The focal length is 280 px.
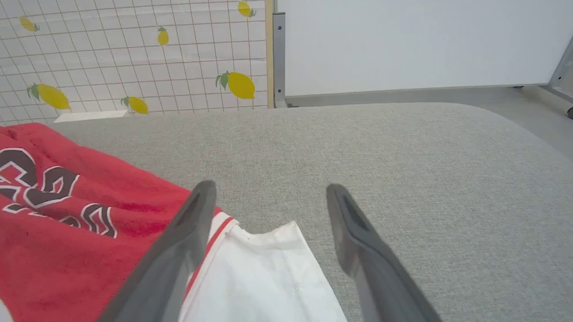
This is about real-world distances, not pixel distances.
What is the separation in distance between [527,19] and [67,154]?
142.8cm

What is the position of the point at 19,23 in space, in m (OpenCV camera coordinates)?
(-0.717, -0.374, 0.670)

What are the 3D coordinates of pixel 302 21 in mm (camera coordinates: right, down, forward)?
(52, -468, 954)

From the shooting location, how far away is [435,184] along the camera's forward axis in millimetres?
270

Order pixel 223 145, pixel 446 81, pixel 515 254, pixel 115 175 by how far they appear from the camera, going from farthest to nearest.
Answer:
pixel 446 81 > pixel 223 145 > pixel 115 175 > pixel 515 254

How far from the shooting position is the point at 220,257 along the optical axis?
0.189 m

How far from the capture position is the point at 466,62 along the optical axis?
1123mm

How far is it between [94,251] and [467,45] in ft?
4.269

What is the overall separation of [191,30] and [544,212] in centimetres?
80.2

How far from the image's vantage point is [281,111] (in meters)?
0.402

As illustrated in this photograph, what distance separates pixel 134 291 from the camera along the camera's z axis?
5.7 cm

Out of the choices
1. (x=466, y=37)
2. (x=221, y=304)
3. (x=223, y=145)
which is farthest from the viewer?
(x=466, y=37)

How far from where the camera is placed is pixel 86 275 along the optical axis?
170 millimetres

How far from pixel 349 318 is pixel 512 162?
263 mm

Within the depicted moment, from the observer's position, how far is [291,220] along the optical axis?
22.4cm

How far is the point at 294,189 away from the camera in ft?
0.832

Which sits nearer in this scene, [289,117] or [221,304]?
[221,304]

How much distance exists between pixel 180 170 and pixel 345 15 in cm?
90.3

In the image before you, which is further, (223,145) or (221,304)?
(223,145)

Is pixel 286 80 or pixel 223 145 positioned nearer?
pixel 223 145

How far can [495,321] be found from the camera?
17.3 cm

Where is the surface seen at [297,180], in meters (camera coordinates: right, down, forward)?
(0.010, 0.018, 0.263)

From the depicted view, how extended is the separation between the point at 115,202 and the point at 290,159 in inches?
6.48
